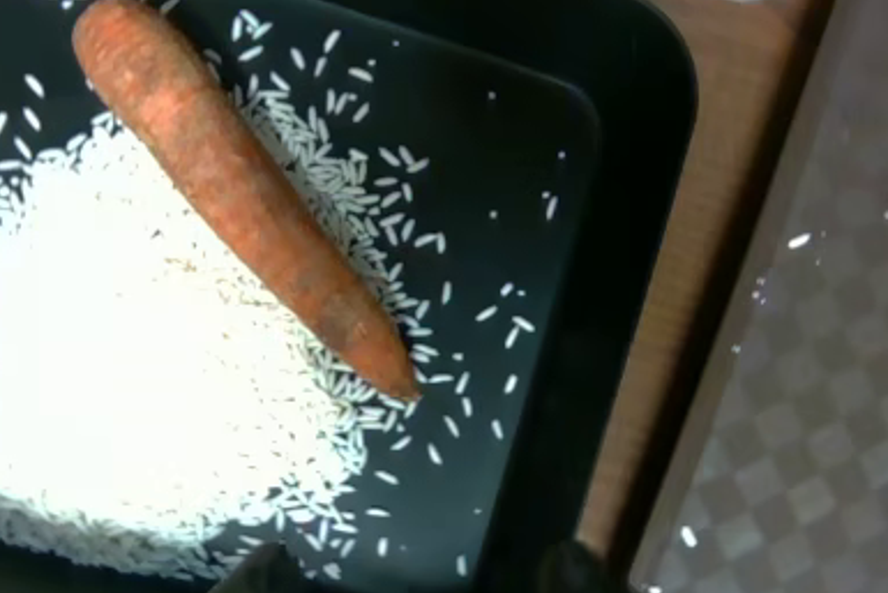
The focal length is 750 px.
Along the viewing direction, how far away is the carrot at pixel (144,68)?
approx. 17.4 centimeters
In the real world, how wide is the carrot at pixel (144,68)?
approx. 2.2 centimeters
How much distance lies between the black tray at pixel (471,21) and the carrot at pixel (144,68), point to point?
approx. 8.6 centimeters
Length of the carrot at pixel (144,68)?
approx. 12.6 centimeters
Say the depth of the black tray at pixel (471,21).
approx. 20.2 centimeters
